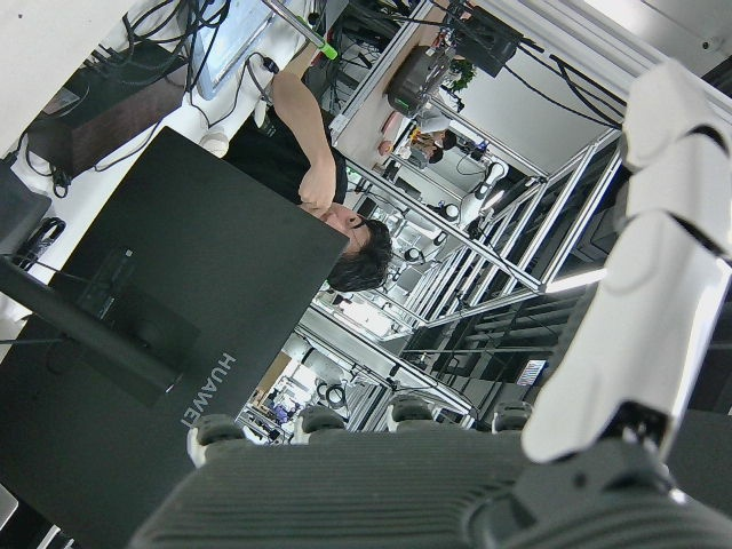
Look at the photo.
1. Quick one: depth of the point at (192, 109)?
The depth is 101.7 centimetres.
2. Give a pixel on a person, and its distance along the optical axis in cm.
(309, 149), 118.4 centimetres
